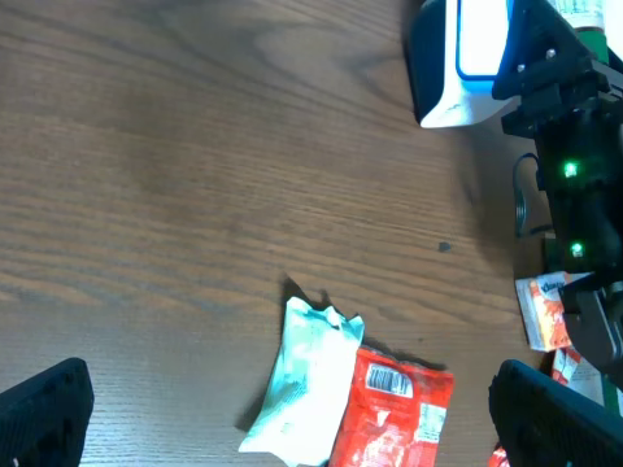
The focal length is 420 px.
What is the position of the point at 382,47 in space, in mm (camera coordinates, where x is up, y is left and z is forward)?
(195, -73, 446)

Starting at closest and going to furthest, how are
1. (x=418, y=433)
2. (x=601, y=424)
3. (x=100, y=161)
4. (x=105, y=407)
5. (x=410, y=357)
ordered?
1. (x=601, y=424)
2. (x=105, y=407)
3. (x=100, y=161)
4. (x=418, y=433)
5. (x=410, y=357)

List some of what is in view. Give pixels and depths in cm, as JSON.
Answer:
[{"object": "scanner", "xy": [460, 59], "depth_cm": 39.0}]

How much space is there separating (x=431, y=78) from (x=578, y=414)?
1.286 ft

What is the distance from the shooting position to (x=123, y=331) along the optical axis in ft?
1.055

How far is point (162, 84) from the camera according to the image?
357mm

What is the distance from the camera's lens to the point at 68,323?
30.8cm

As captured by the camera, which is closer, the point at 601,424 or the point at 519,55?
the point at 601,424

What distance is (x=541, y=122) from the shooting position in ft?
1.055

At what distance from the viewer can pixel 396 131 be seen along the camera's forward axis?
439 millimetres

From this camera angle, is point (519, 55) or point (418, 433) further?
point (418, 433)

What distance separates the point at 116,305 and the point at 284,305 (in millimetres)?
139

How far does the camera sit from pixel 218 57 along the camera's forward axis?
0.379 metres

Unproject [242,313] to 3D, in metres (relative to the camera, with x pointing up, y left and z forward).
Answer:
(-0.068, 0.060, 0.358)

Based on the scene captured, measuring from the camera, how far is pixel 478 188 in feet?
1.536

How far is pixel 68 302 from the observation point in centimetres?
31.0

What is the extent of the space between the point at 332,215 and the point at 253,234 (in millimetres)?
79

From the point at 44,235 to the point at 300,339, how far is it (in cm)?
21.6
